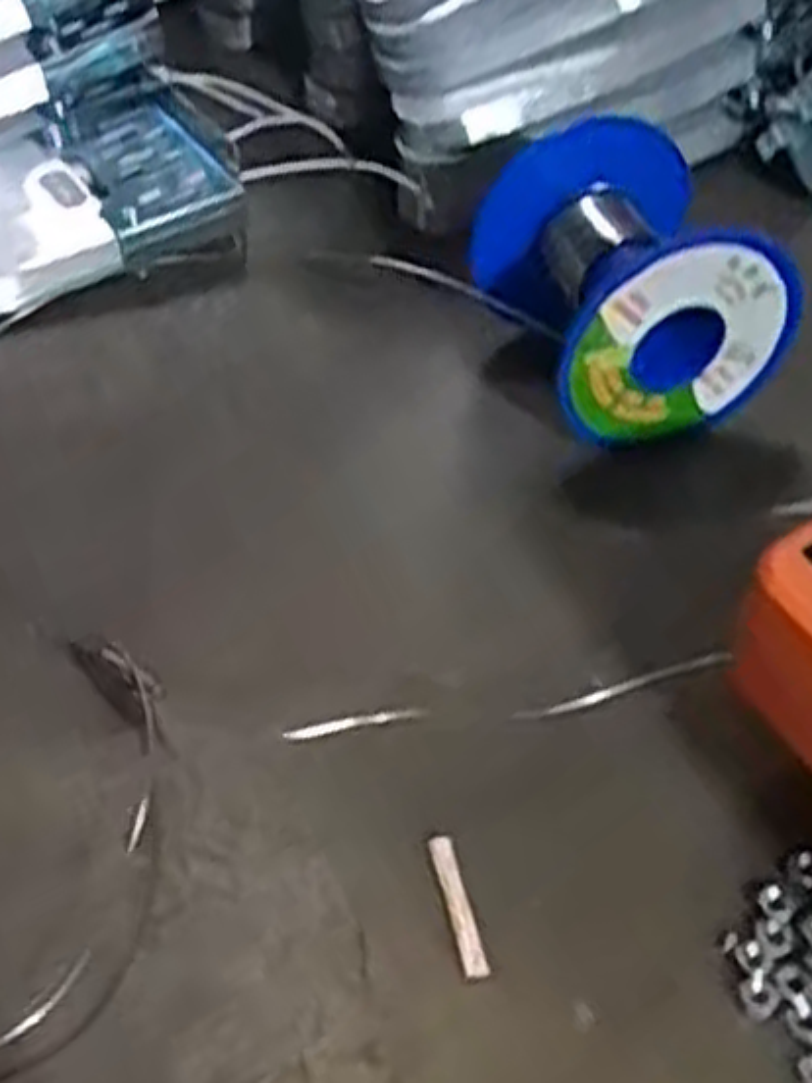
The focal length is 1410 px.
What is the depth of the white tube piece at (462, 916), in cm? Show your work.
Edges: (436, 835), (479, 980)
Physical size ≈ 3.0 cm
Size in pixels = sqrt((479 - 436)^2 + (980 - 835)^2) = 151 px
Distance = focal length * physical size / size in pixels = 1410 * 3.0 / 151 = 28.0 cm
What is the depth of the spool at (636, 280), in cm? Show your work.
Edges: (504, 166), (744, 403)
Physical size ≈ 9.2 cm
Size in pixels = sqrt((744 - 504)^2 + (403 - 166)^2) = 337 px
Distance = focal length * physical size / size in pixels = 1410 * 9.2 / 337 = 38.5 cm
